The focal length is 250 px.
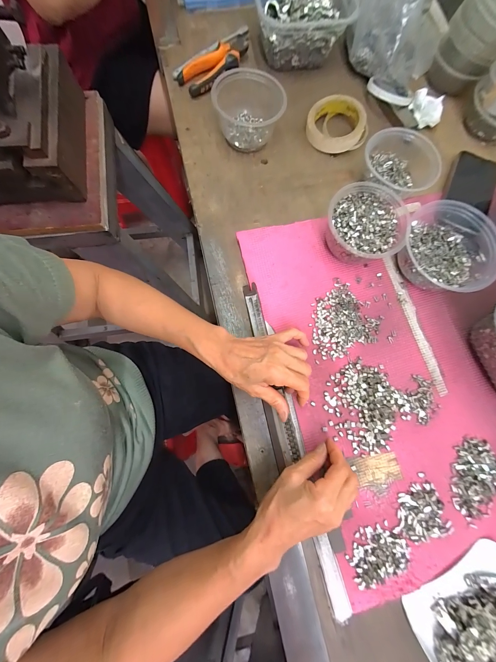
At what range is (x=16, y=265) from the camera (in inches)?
8.67

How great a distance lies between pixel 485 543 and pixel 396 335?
0.284 meters

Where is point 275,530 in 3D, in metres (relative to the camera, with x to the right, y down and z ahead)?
(0.028, 0.205, 0.253)

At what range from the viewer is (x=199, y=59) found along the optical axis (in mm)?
447

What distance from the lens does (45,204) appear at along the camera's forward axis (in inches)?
16.84

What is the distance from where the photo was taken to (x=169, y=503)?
48.2 centimetres

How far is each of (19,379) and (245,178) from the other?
16.45 inches

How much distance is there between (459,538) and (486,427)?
14.9cm

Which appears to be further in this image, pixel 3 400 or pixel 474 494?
pixel 474 494

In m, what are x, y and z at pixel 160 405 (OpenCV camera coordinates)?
(-0.183, 0.155, 0.515)

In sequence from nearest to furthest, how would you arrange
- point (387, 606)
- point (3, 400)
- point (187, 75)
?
point (3, 400) → point (387, 606) → point (187, 75)

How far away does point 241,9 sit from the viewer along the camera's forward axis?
50.0 cm

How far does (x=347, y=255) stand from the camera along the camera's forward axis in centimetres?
35.9

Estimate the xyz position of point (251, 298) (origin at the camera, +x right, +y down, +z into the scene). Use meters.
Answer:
(0.005, -0.049, 0.368)

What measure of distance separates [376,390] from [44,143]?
0.592m

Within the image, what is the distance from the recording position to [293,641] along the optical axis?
294 mm

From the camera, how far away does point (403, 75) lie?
0.457 m

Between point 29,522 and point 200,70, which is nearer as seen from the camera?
point 29,522

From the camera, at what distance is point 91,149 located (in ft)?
1.523

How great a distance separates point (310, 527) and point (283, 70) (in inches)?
28.79

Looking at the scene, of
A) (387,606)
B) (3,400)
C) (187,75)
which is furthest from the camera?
(187,75)

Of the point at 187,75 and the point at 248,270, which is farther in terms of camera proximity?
the point at 187,75

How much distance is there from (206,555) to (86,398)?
0.224 m
